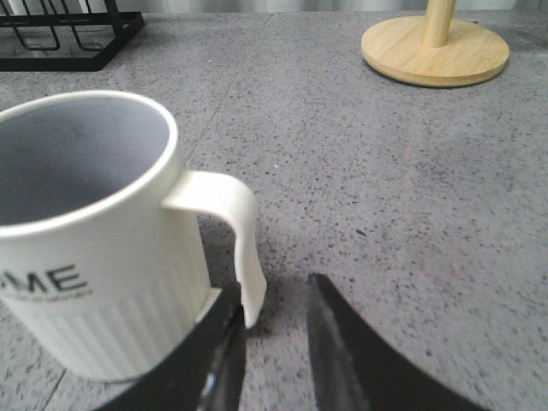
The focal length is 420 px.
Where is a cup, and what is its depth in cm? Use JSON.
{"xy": [105, 277], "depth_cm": 12.0}
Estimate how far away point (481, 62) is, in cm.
33.9
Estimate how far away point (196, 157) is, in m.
0.287
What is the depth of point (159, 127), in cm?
14.4
